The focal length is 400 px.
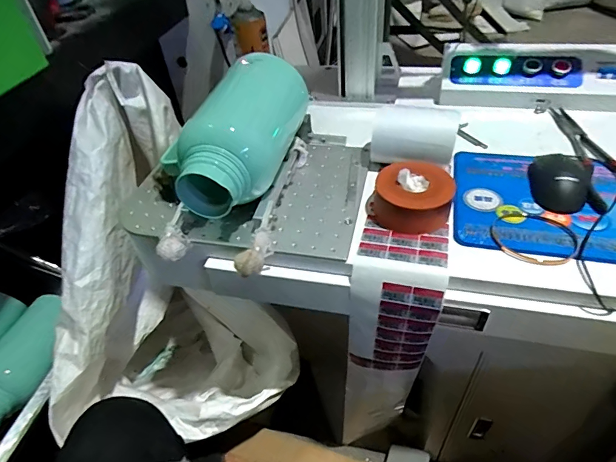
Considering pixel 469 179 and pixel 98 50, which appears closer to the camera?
pixel 469 179

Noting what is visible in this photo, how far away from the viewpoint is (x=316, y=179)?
0.600 m

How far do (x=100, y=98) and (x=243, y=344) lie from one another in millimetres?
594

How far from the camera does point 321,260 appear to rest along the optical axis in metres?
0.492

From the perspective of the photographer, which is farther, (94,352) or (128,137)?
(128,137)

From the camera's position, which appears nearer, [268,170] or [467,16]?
[268,170]

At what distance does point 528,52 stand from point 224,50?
0.899 metres

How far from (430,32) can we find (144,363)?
2001mm

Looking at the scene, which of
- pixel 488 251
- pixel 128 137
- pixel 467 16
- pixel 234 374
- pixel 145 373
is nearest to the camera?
pixel 488 251

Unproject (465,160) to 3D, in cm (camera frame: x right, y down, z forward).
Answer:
(23.9, -10.7, 61.0)

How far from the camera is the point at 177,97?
136.4 cm

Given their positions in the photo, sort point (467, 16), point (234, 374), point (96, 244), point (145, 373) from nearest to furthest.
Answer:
1. point (96, 244)
2. point (234, 374)
3. point (145, 373)
4. point (467, 16)

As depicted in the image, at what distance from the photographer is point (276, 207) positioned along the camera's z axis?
54.9cm

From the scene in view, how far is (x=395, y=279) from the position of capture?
0.476 metres

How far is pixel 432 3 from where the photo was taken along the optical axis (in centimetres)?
190.1

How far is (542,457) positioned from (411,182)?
1.693 ft

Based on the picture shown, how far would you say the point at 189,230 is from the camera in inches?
20.97

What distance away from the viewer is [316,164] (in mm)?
626

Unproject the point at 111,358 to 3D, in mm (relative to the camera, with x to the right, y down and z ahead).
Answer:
(-433, 281, 890)

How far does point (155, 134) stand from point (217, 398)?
529 millimetres

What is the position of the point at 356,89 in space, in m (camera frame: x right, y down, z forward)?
(0.091, -0.265, 0.755)

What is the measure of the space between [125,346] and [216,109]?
663 millimetres

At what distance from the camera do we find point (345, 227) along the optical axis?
521 millimetres
